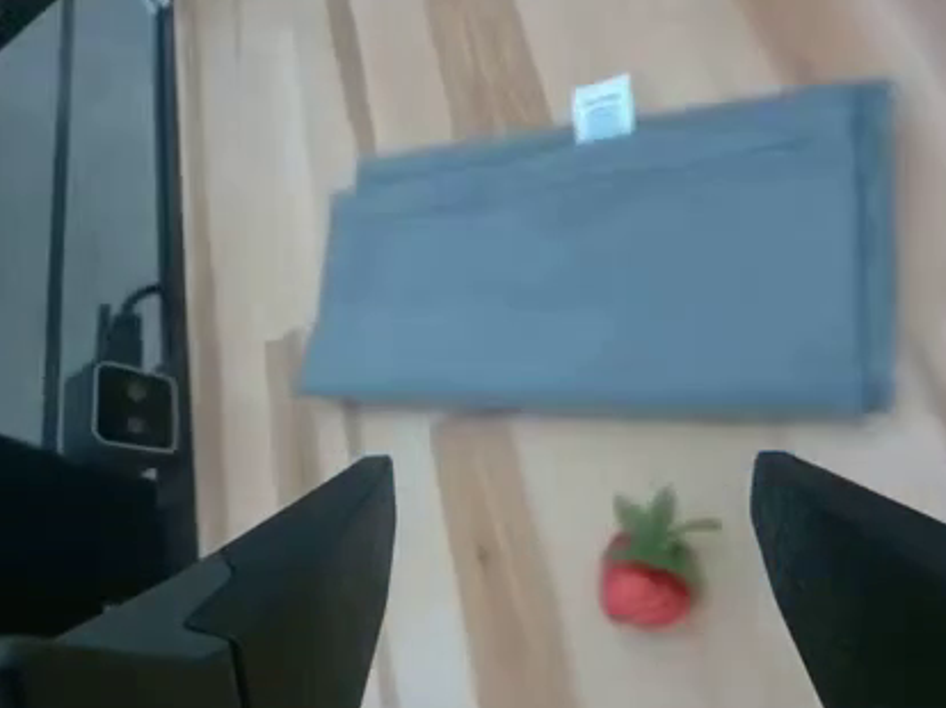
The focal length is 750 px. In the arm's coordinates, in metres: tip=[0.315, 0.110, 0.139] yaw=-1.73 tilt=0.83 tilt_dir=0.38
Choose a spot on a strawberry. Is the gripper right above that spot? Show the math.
Strawberry: pixel (647, 574)
Spot straight below the gripper: (773, 547)
Offset right in the image ~ -0.032 m
Offset up in the image ~ -0.008 m
Image right, in the arm's axes = (cos(yaw), sin(yaw)) = (cos(-1.73), sin(-1.73)) = (-0.159, -0.987)
Image up, in the arm's axes = (-sin(yaw), cos(yaw)) = (0.987, -0.159)
Move = offset right * image right + offset up * image up = -0.032 * (-0.159, -0.987) + (-0.008) * (0.987, -0.159) = (-0.003, 0.033) m
New position = tip + move = (0.315, 0.110) + (-0.003, 0.033) = (0.312, 0.143) m
Distance to move = sqrt((-0.003)**2 + 0.033**2) = 0.033 m
Lined up (within 0.02 m)? 0.033 >= 0.02, so no
